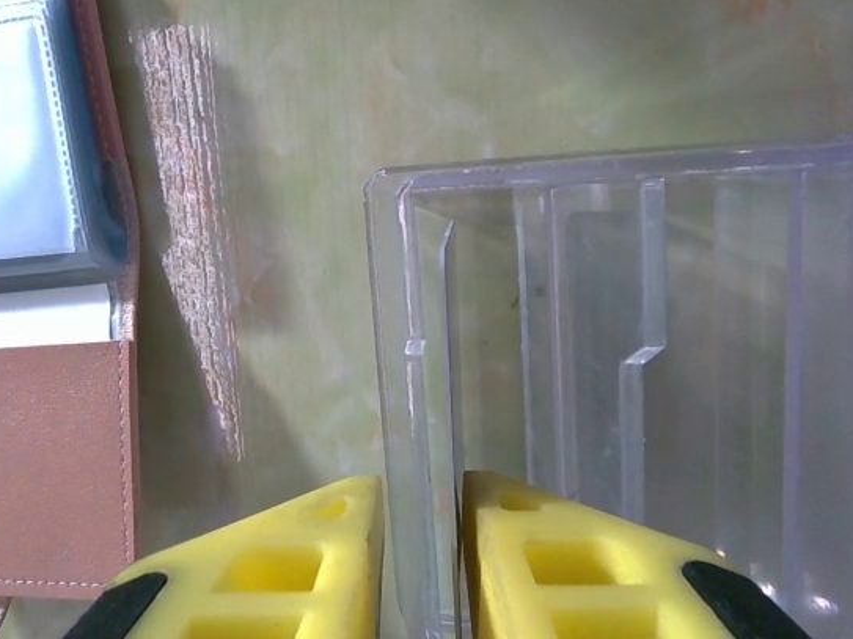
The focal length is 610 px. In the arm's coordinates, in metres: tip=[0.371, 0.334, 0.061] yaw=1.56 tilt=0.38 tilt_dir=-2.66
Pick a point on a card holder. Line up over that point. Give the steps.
Card holder: at (21, 443)
Where the gripper would land: (458, 408)
Gap right in the image ≈ -0.103 m
Gap up in the image ≈ -0.009 m
Image right, in the arm's axes = (cos(yaw), sin(yaw)) = (cos(1.56), sin(1.56)) = (0.011, 1.000)
Image up, in the arm's axes = (-sin(yaw), cos(yaw)) = (-1.000, 0.011)
Move = gap right × image right + gap up × image up = -0.103 × (0.011, 1.000) + (-0.009) × (-1.000, 0.011) = (0.008, -0.103) m
Target = tip + move = (0.371, 0.334) + (0.008, -0.103) = (0.379, 0.231) m
Length of the move = √(0.008² + (-0.103)²) = 0.103 m
Lined up before the move (within 0.02 m)? 0.103 ≥ 0.02, so no
